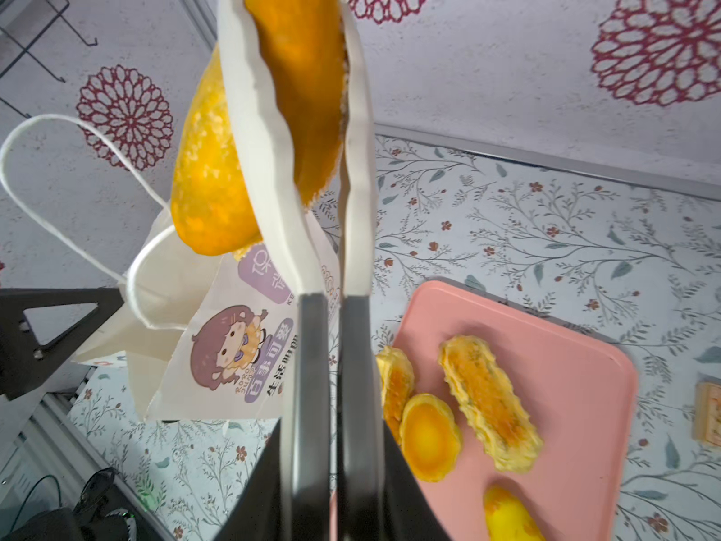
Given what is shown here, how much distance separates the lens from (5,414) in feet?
1.613

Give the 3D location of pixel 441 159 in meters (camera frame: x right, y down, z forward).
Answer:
(0.142, -0.186, 0.553)

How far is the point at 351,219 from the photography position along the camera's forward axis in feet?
0.269

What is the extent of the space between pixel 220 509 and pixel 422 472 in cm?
29.2

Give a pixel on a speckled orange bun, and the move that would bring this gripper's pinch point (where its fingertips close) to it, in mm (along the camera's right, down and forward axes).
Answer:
(212, 179), offset (-45, -80, 13)

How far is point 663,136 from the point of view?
1.496 feet

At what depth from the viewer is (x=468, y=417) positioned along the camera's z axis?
37.3cm

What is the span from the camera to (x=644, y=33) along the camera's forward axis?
36.6 centimetres

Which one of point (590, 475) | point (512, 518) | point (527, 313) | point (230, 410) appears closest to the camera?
point (230, 410)

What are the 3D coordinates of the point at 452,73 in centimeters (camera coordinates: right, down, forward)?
(14.3, -29.4, 48.9)

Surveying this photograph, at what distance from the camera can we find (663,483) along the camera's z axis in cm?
35.6

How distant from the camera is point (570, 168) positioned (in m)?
0.507

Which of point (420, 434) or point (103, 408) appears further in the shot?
point (103, 408)

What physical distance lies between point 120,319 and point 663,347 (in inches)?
23.40

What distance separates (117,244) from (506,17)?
74.6cm

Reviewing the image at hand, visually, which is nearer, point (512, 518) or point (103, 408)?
point (512, 518)

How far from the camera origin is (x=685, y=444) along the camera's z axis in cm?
36.4

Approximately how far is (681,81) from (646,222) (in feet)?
0.528
